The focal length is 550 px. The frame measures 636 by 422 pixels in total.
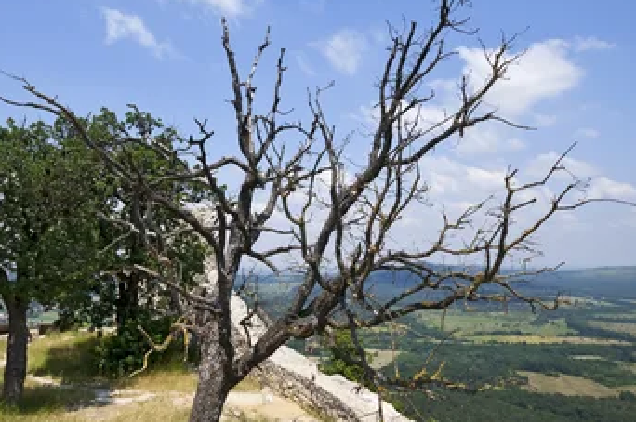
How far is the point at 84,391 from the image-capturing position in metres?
16.9

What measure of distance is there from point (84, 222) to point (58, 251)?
1.36 meters

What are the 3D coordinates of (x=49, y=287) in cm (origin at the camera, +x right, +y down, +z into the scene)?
(-717, 206, 1399)

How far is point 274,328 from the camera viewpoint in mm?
7845

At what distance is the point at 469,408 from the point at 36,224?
5295 centimetres

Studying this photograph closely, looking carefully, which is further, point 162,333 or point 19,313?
point 162,333

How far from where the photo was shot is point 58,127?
1713 cm

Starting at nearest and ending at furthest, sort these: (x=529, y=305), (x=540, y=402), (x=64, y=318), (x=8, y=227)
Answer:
(x=529, y=305)
(x=8, y=227)
(x=64, y=318)
(x=540, y=402)

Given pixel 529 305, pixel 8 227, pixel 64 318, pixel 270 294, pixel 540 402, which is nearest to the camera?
pixel 529 305

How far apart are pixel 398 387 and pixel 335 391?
22.9 ft

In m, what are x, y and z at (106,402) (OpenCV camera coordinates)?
(-6.08, 5.50, 15.54)

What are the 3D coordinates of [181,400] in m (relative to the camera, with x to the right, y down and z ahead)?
(-3.82, 5.23, 15.25)

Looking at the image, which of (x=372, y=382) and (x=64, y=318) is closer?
(x=372, y=382)

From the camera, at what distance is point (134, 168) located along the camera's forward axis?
6630 mm

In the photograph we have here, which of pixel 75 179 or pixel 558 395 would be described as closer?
pixel 75 179

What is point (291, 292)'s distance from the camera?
8.25 metres

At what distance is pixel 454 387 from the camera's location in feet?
22.4

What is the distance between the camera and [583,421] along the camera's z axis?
68893 millimetres

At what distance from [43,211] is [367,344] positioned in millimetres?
10571

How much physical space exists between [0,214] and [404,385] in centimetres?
1147

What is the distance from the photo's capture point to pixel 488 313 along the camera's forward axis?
278 inches

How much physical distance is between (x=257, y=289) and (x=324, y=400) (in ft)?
22.9

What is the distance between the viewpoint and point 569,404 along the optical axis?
75.6 m
